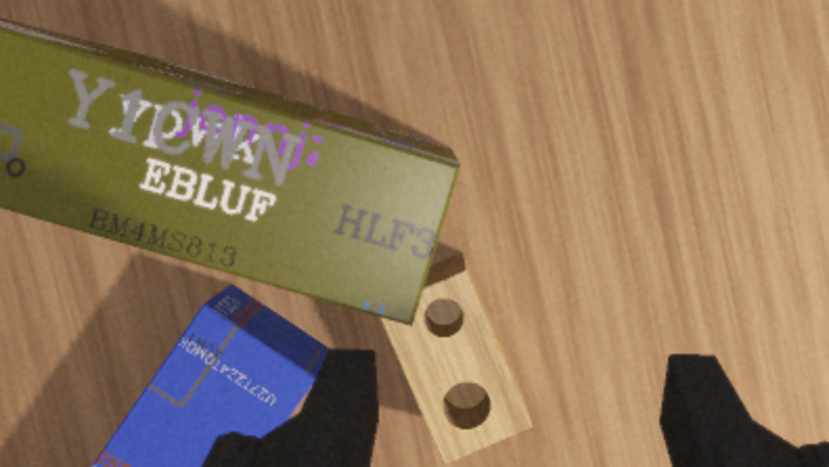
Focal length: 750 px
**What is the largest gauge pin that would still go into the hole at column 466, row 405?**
2 centimeters

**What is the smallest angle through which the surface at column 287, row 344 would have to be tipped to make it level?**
90 degrees

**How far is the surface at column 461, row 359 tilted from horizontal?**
0 degrees

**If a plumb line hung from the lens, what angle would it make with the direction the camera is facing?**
8 degrees

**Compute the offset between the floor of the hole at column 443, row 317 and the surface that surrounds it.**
2 centimeters

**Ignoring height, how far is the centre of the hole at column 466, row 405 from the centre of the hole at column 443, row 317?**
4 centimeters

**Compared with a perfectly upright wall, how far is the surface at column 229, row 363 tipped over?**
90 degrees

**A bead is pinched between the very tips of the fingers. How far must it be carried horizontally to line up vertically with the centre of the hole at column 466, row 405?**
5 centimeters

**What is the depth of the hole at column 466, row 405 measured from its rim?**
2 centimeters

